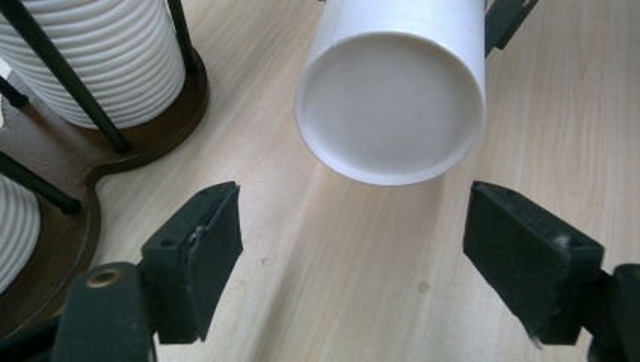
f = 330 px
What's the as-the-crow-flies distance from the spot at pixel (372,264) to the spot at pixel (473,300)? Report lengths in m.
approximately 0.056m
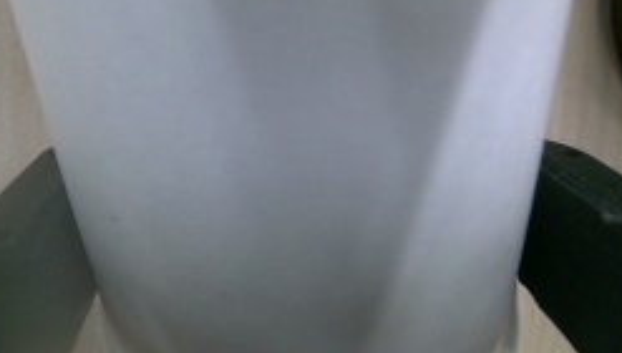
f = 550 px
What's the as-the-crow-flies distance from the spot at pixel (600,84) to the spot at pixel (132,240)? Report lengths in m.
approximately 0.156m
